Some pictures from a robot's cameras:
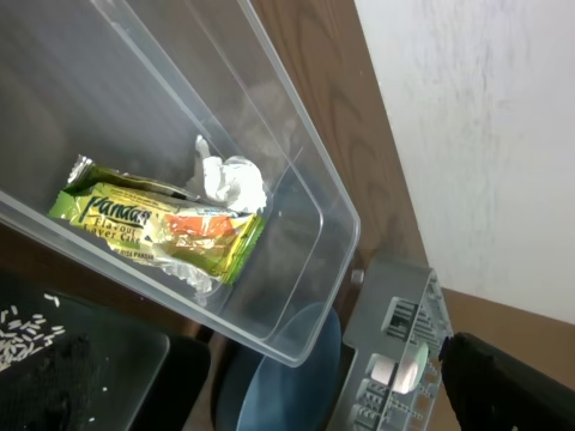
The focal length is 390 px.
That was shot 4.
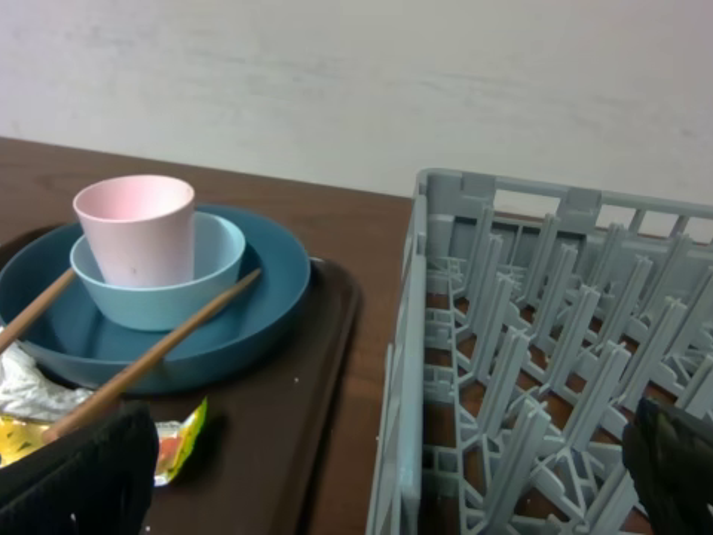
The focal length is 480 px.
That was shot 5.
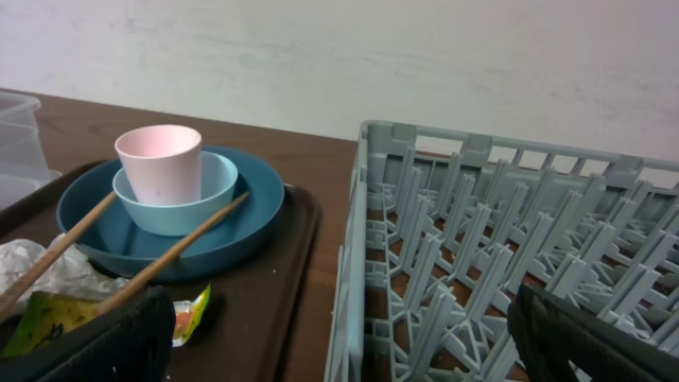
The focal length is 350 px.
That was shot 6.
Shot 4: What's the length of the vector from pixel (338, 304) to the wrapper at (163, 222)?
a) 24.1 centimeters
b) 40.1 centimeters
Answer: b) 40.1 centimeters
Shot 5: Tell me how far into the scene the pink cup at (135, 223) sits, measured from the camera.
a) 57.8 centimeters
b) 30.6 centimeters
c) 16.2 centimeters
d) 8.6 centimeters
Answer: b) 30.6 centimeters
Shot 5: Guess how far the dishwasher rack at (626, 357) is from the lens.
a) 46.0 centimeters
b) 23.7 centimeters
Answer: b) 23.7 centimeters
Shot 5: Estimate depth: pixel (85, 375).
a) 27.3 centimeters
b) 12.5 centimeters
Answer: a) 27.3 centimeters
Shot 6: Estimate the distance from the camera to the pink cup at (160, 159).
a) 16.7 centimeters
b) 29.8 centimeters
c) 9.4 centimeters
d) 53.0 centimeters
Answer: b) 29.8 centimeters
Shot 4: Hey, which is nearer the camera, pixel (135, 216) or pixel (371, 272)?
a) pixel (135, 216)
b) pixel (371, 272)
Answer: a) pixel (135, 216)
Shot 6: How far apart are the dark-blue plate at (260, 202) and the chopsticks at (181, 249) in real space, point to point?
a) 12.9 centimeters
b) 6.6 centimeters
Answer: a) 12.9 centimeters
